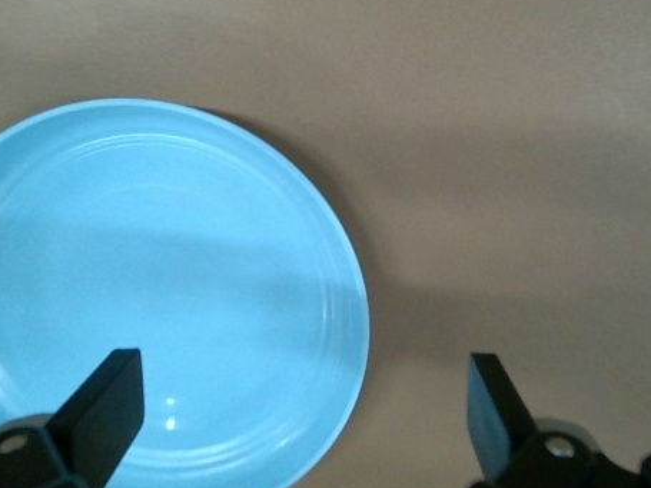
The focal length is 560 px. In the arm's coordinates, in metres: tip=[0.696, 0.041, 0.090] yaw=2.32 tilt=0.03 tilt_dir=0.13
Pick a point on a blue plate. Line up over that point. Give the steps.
Blue plate: at (109, 225)
Where the gripper would land: (324, 271)
Offset right in the picture ~ -0.097 m
Offset up in the picture ~ 0.021 m
Picture right, in the arm's axes = (cos(yaw), sin(yaw)) = (cos(2.32), sin(2.32)) = (-0.681, 0.732)
Picture up, in the arm's axes = (-sin(yaw), cos(yaw)) = (-0.732, -0.681)
Move = offset right * picture right + offset up * picture up = -0.097 * (-0.681, 0.732) + 0.021 * (-0.732, -0.681) = (0.051, -0.085) m
Target = tip + move = (0.696, 0.041) + (0.051, -0.085) = (0.747, -0.044) m
Distance to move = sqrt(0.051**2 + (-0.085)**2) = 0.099 m
Lined up already (within 0.02 m)? 0.099 >= 0.02, so no
